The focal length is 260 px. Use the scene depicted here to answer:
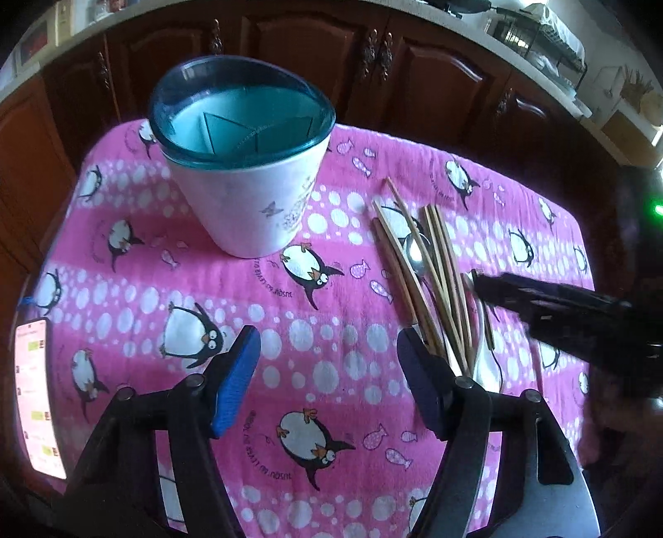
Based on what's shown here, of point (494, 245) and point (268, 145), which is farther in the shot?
point (494, 245)

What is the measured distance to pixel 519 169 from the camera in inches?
28.30

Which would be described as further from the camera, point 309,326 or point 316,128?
point 309,326

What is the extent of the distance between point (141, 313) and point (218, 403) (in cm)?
14.9

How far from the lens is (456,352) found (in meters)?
0.184

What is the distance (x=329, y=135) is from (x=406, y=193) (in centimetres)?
15.6

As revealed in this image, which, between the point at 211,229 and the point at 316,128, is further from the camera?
the point at 211,229

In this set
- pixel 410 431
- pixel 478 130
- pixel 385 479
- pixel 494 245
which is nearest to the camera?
pixel 385 479

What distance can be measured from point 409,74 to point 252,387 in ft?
2.430

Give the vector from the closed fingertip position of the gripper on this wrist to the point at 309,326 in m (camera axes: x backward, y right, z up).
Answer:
(-0.058, -0.013, -0.007)

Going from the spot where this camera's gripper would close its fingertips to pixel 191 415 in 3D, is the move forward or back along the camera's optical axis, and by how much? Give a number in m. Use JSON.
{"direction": "back", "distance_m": 0.070}

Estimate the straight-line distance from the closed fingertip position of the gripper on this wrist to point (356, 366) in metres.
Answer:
0.063

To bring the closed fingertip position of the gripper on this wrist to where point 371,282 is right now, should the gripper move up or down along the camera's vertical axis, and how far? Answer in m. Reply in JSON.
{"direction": "up", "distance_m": 0.024}

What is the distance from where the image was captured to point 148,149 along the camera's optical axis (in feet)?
0.715

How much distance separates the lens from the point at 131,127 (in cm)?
21.4

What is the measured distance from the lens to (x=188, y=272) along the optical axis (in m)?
0.192

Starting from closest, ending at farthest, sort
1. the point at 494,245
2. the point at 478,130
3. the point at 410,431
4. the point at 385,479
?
the point at 385,479
the point at 410,431
the point at 494,245
the point at 478,130

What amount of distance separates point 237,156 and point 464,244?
0.250 meters

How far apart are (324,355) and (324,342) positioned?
1.0 cm

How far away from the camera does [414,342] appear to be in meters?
0.100

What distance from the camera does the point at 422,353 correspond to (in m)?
0.092

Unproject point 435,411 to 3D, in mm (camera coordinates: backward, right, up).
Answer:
(-68, 34, -45)

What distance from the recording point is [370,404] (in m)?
0.165

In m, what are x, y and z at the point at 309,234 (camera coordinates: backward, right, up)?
(-0.233, -0.017, 0.034)

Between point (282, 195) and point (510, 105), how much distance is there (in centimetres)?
84.2

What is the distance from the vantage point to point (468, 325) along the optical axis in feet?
0.664

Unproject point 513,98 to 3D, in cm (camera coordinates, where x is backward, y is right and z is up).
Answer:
(-49.0, 56.8, 53.0)
